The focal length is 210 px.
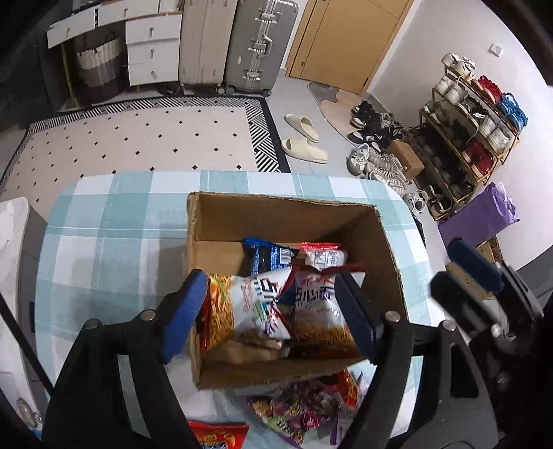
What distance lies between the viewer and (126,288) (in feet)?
0.769

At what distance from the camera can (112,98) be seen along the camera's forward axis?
3.993ft

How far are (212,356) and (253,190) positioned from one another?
272 millimetres

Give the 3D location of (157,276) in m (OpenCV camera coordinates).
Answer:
(-0.154, 0.080, 0.257)

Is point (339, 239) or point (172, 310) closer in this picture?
point (172, 310)

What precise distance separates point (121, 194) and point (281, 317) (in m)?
0.315

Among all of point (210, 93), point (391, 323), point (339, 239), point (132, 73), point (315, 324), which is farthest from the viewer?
point (210, 93)

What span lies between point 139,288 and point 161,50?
1.613 metres

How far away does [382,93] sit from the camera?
2.265m

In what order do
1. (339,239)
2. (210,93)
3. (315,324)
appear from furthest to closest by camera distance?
(210,93) > (339,239) > (315,324)

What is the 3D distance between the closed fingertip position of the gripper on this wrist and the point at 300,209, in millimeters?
127

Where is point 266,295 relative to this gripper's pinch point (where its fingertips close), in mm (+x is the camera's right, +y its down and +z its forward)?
(-3, 48, 87)

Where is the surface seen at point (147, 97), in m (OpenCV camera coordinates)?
(-0.999, -0.994, 1.331)

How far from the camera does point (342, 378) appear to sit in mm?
182

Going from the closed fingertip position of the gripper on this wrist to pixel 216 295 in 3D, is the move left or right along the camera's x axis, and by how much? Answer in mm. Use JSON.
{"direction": "left", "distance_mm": 54}

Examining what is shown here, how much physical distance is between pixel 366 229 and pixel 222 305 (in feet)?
0.673

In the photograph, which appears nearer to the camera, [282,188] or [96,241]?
[96,241]

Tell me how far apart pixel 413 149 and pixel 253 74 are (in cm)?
160.2

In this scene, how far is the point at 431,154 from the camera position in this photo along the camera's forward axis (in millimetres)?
1434

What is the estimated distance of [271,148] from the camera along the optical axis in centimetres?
131.6

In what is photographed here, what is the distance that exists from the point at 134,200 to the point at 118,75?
66.43 inches

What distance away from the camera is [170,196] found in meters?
0.322

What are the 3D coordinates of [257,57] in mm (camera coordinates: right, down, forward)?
(-94, -1225, 1286)

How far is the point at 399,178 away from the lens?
144.4cm

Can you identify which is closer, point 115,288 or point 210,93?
point 115,288

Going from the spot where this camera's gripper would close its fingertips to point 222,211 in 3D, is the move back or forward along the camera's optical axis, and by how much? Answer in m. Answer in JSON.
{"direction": "forward", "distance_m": 0.102}

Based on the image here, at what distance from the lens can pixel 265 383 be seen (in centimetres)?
13.6
